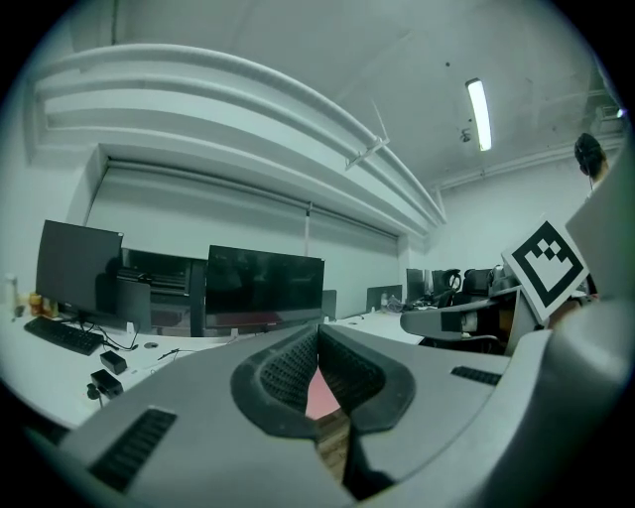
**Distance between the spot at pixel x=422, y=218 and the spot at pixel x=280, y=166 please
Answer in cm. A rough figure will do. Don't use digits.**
three hundred four centimetres

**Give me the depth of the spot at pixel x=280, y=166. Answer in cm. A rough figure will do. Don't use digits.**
one hundred eleven centimetres

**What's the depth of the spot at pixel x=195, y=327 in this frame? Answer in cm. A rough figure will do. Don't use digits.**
eighty-three centimetres

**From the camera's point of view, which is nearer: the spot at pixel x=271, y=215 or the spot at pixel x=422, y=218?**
the spot at pixel x=271, y=215

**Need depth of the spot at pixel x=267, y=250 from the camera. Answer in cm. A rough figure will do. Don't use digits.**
one hundred eighteen centimetres

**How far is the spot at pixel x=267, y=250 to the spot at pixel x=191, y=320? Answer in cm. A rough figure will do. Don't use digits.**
seventy-seven centimetres

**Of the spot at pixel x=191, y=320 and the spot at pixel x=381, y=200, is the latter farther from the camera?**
yes

